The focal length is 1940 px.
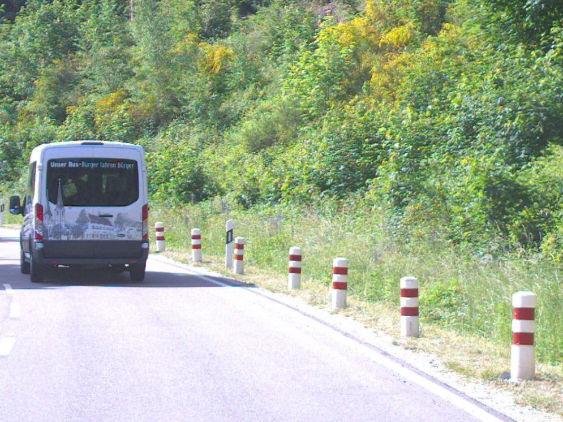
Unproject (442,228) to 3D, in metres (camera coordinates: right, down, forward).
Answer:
(2.73, 0.29, 32.75)

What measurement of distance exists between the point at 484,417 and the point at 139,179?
19.6 metres

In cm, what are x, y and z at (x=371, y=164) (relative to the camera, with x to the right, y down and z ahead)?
(220, -113, 4754)

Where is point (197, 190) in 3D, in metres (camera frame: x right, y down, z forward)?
(-2.68, -0.65, 61.94)

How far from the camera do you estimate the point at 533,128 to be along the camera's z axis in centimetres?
3431

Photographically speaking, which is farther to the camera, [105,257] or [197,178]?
[197,178]

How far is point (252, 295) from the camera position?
96.7ft

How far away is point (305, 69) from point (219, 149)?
15.1 ft

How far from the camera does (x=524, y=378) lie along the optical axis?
1566 centimetres

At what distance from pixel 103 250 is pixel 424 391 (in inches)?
690

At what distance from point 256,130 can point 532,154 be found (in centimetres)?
4157

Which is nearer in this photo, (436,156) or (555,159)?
(555,159)

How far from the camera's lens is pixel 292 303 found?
27151mm

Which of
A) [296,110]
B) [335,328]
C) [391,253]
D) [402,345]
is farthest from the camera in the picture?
[296,110]

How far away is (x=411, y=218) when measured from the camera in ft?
126

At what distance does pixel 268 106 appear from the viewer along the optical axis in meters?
78.2

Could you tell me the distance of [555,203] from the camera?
3037 centimetres

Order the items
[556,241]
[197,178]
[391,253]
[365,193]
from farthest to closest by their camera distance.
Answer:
[197,178] > [365,193] > [391,253] > [556,241]

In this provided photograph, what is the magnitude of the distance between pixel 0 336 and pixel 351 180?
89.4ft

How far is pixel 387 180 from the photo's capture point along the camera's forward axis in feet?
152

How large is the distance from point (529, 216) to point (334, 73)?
36.8m

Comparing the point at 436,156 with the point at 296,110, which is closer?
the point at 436,156

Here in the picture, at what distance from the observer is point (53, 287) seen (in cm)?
3143
